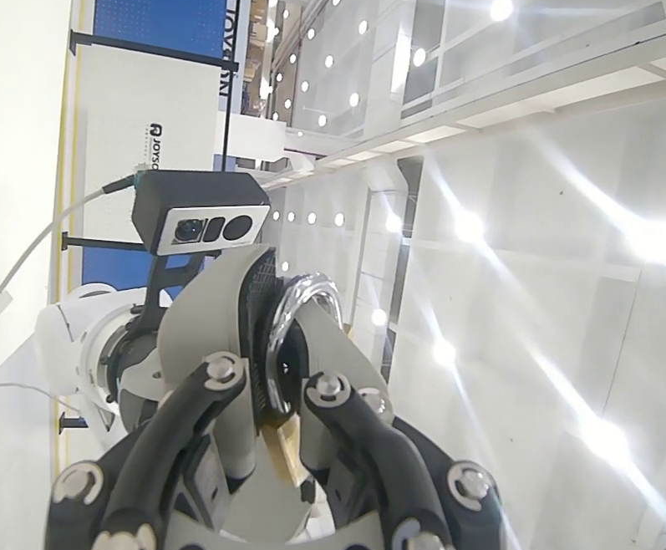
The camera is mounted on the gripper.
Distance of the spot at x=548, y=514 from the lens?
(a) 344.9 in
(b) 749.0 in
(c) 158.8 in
(c) 158.8 in
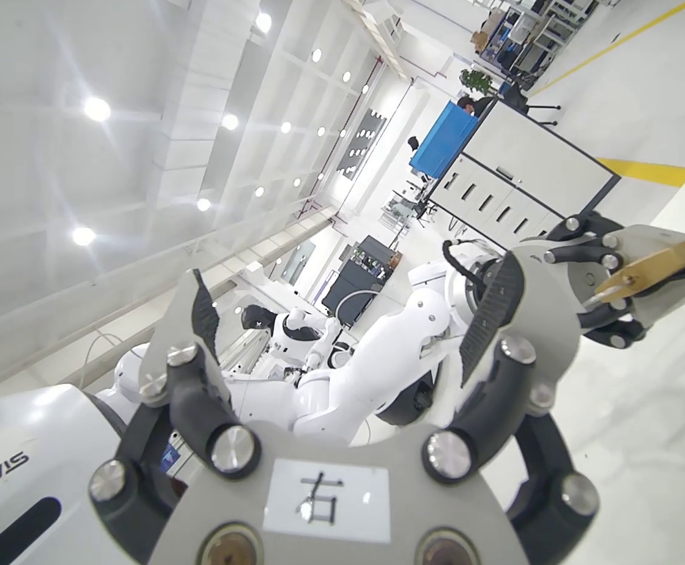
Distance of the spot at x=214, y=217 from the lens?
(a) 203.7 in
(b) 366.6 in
(a) 203.7 in
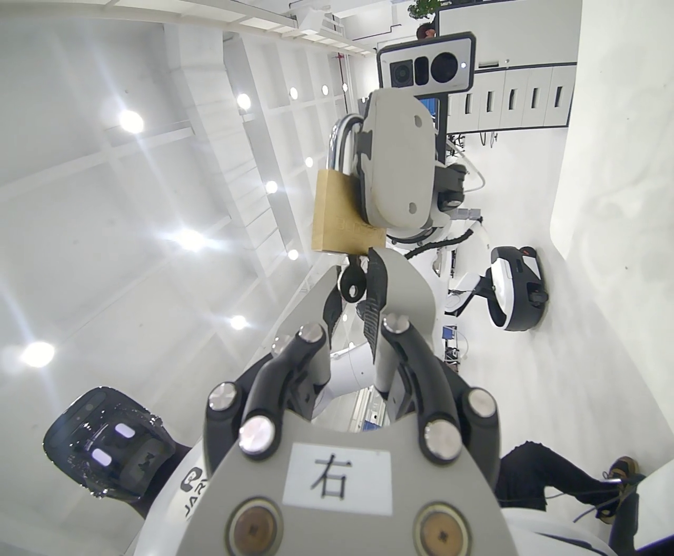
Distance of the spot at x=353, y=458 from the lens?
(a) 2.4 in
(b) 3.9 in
(a) 2.4 in
